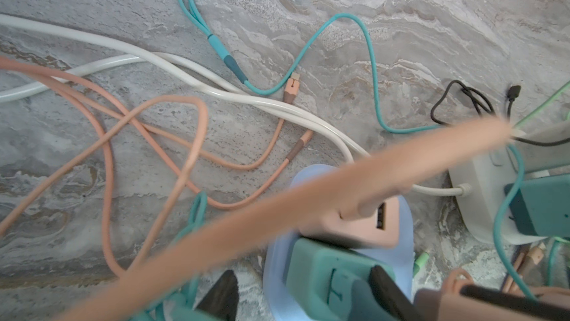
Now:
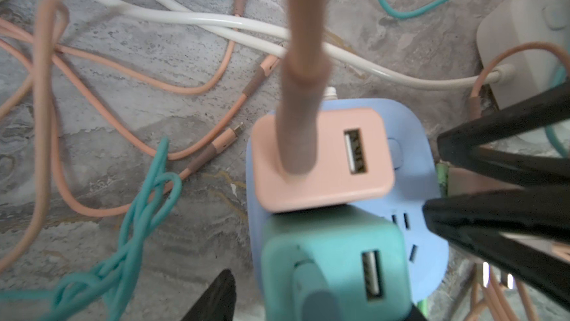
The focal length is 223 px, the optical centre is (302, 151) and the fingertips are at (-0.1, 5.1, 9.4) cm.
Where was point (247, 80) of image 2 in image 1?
[280, 164]
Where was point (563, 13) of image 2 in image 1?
[502, 155]
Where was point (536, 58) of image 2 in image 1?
[485, 185]
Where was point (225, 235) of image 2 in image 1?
[248, 304]
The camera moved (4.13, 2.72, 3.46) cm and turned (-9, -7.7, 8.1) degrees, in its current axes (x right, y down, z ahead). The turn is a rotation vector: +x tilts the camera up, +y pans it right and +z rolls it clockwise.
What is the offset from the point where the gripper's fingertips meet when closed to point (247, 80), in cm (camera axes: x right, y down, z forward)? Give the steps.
Match in image 1: (280, 164)
Lens distortion: small
Corrected for the turn = (280, 164) rotated by (9, 7.7, -8.1) degrees = (310, 130)
Shift in x = 310 - 247 = 63 px
Pixels from centre = 310 - 302 = 8 px
Depth = (focal length · move right - pixels from centre · move ahead) / shift = (223 · 4.13 - 8 · 3.46) / 63 = (920.99 - 27.68) / 63 = 893.31 / 63 = 14.2 cm
Right of the camera ≈ -3.5 cm
Down from the camera ≈ -4.2 cm
Offset = (right, down, depth) - fingertips = (-3.5, -4.2, 14.2) - (-0.1, 5.1, 9.4) = (-3.4, -9.3, 4.8) cm
If I closed now, would that point be between the fingertips? no
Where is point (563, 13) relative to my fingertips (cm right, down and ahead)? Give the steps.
Match in image 1: (502, 155)
Lens distortion: small, but non-square pixels can throw off triangulation
Depth by eye ≈ 14.0 cm
Right of the camera ≈ 16.4 cm
Down from the camera ≈ -8.1 cm
Offset = (right, down, depth) - fingertips = (16.4, -8.1, 14.0) - (-0.1, 5.1, 9.4) = (16.5, -13.2, 4.6) cm
If I closed now, would that point be between the fingertips? no
